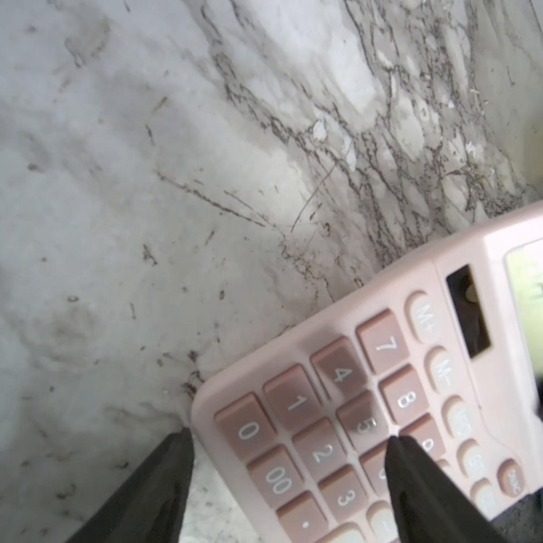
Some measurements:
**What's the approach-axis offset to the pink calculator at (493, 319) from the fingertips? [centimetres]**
Around 2.0 cm

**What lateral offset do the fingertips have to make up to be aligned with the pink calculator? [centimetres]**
Right 6.6 cm

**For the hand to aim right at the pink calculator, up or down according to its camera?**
Up

